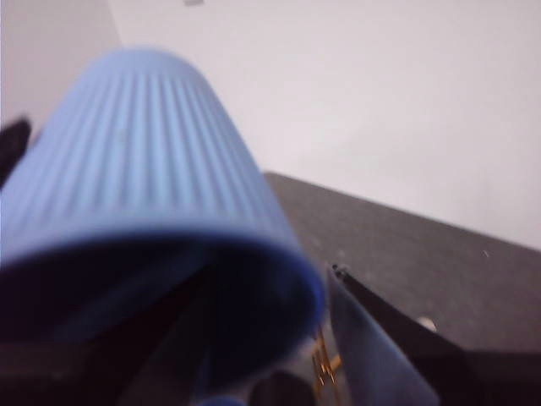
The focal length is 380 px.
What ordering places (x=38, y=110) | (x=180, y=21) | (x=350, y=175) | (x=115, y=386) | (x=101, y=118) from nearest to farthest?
1. (x=115, y=386)
2. (x=101, y=118)
3. (x=350, y=175)
4. (x=180, y=21)
5. (x=38, y=110)

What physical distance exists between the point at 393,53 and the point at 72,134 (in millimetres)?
687

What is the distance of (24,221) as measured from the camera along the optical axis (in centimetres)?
8.0

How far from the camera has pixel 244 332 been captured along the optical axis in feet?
0.462

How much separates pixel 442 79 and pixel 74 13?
99.9cm

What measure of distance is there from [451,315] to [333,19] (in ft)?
1.859

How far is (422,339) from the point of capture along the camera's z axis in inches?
3.37

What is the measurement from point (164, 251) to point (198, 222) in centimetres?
7.9

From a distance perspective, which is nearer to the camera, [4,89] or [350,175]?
[350,175]

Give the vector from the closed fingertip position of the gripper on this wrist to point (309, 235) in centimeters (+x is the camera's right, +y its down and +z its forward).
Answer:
(7.0, 4.6, 67.8)

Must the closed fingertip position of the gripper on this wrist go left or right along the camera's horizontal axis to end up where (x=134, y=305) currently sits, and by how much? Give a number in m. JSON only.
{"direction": "left", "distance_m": 0.054}

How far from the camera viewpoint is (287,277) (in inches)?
5.00

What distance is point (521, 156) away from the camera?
2.077 feet

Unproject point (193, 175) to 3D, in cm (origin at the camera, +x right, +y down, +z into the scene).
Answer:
(-2.1, -0.7, 9.4)

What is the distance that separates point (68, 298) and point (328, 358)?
0.484 m

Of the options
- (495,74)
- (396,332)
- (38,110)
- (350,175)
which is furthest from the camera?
(38,110)

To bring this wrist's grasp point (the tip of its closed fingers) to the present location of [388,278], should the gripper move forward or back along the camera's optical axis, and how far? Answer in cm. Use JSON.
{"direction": "forward", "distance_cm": 54.1}

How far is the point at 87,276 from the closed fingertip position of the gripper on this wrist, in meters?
0.069

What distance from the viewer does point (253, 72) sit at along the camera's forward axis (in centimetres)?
94.9

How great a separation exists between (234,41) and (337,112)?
326 millimetres

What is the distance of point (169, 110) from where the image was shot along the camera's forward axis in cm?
11.7

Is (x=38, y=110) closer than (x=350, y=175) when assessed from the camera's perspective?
No

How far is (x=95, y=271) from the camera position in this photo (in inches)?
5.59

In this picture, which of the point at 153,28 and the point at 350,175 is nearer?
the point at 350,175

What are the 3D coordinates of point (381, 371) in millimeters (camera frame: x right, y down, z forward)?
(24, 40, 89)

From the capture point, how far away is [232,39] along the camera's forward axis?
3.076 ft

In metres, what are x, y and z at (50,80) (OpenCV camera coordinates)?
(-0.653, -0.349, 1.102)
